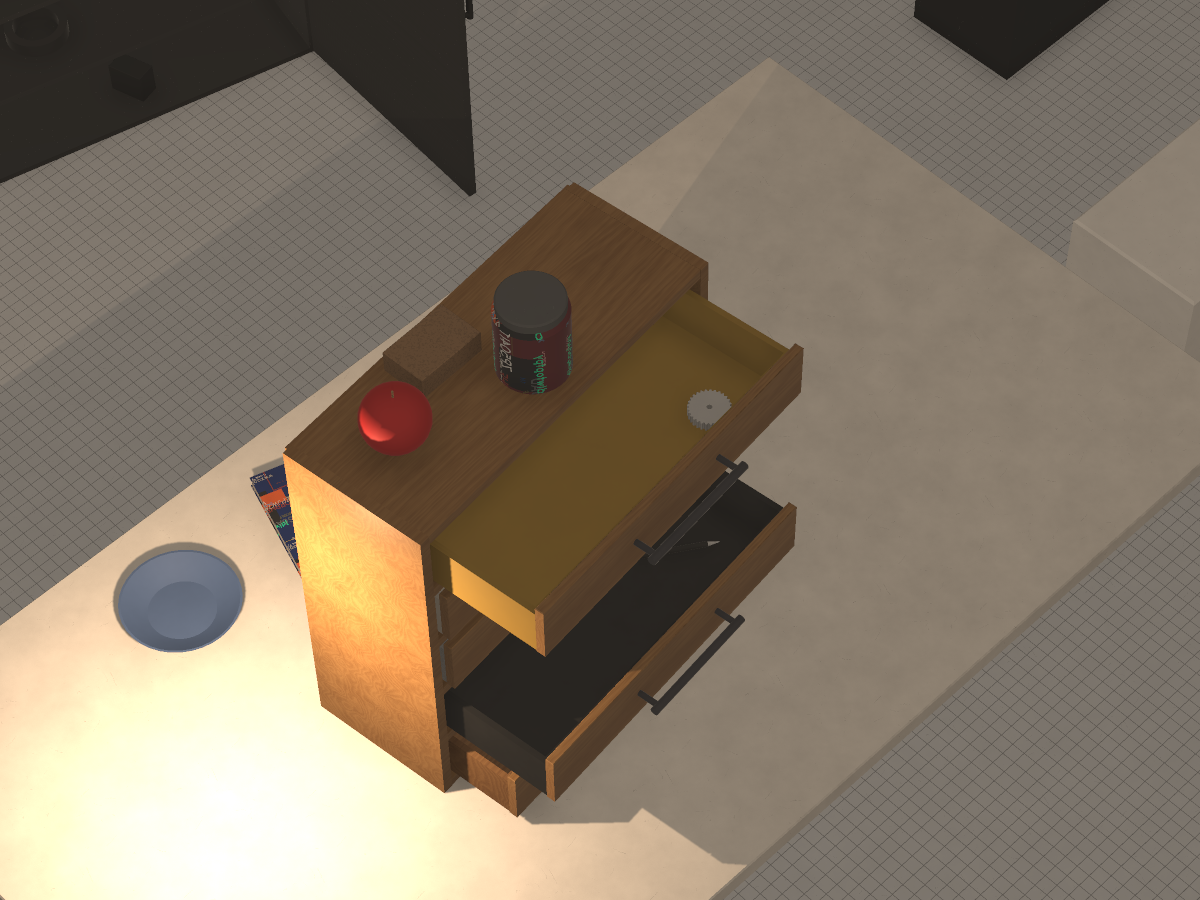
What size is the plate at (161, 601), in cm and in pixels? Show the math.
Real size ≈ 15.4 cm
Edge pixels: (118, 601), (241, 601)
Size in pixels = 241 - 118 = 123 px
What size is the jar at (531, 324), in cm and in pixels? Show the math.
Real size ≈ 13.8 cm
Edge pixels: (530, 271), (533, 393)
Size in pixels = sqrt((533 - 530)^2 + (393 - 271)^2) = 122 px
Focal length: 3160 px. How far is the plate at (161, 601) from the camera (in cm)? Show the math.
Distance from the camera = focal length * real size / size in pixels = 3160 * 15.4 / 123 = 395.6 cm
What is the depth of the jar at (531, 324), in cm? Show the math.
Distance from the camera = focal length * real size / size in pixels = 3160 * 13.8 / 122 = 357.4 cm
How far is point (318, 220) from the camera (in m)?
5.209
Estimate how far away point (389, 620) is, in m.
3.590
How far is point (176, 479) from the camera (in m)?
4.892
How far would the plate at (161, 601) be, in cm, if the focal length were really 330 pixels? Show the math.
Distance from the camera = focal length * real size / size in pixels = 330 * 15.4 / 123 = 41.3 cm
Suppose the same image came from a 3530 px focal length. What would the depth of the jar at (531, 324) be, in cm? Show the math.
Distance from the camera = focal length * real size / size in pixels = 3530 * 13.8 / 122 = 399.3 cm
